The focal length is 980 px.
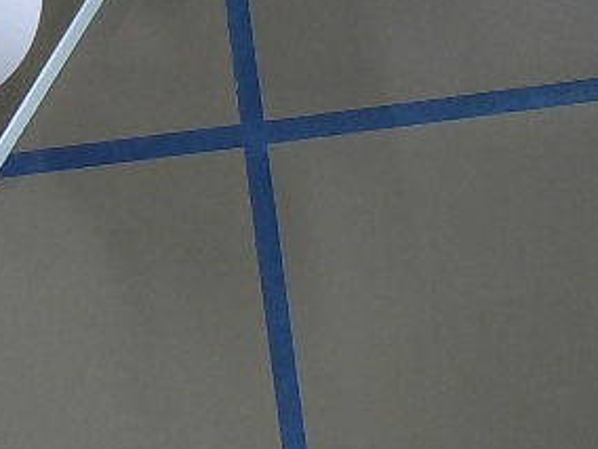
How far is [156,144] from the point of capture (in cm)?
41.1

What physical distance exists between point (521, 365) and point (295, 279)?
99 millimetres

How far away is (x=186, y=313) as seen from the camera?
40.4 centimetres

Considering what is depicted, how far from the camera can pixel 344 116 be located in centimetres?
41.3

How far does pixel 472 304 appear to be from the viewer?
404 mm

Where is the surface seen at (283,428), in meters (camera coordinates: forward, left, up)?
(0.398, 0.006, -0.084)

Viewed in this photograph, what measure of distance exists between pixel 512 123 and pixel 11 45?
20.6cm

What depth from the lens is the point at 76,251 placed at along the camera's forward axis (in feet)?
1.333

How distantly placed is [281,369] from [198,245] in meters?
0.062

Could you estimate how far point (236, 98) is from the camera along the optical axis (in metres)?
0.414

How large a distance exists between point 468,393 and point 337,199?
0.096 m

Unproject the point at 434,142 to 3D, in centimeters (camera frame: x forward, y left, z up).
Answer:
(41.2, -5.7, 3.4)

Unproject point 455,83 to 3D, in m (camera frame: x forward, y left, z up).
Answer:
(0.414, -0.066, 0.060)

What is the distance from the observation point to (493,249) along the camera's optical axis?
40.7 cm

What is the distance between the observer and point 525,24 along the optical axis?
41.7 centimetres

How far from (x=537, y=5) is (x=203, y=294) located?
0.187 metres

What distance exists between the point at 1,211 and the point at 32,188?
0.053 feet

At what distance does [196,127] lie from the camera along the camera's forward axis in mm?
412
